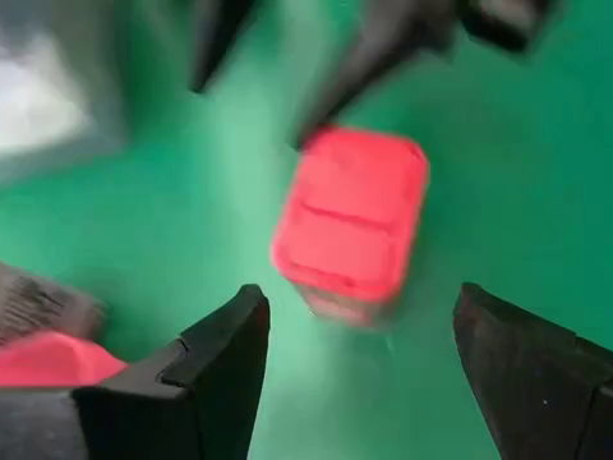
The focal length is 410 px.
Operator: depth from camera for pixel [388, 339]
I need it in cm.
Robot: 21.5
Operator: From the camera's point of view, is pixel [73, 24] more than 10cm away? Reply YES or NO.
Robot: YES
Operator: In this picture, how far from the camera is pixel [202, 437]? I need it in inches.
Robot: 2.4
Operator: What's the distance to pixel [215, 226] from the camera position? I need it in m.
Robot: 0.257
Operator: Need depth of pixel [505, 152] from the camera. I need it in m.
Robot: 0.245
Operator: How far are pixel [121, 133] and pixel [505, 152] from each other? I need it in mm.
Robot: 248
